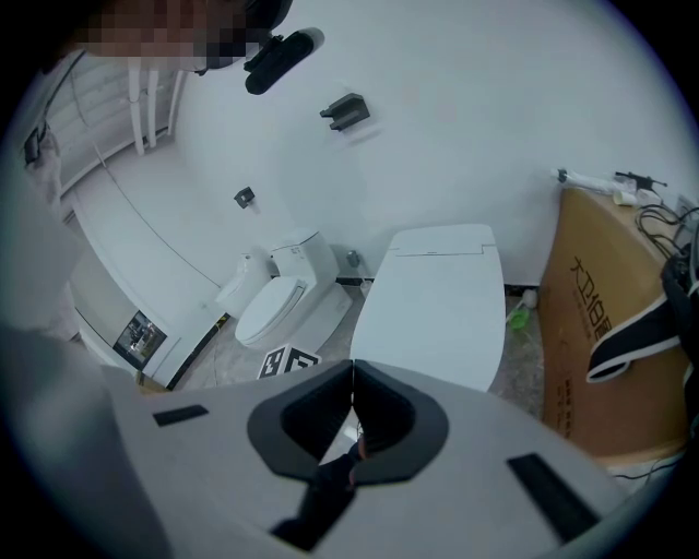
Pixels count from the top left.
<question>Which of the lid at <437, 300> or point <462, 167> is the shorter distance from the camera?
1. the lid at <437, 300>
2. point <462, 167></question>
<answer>1</answer>
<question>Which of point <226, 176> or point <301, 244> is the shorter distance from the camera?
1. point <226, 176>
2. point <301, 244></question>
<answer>2</answer>
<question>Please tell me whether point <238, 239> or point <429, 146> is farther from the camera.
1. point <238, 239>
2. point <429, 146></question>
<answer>1</answer>
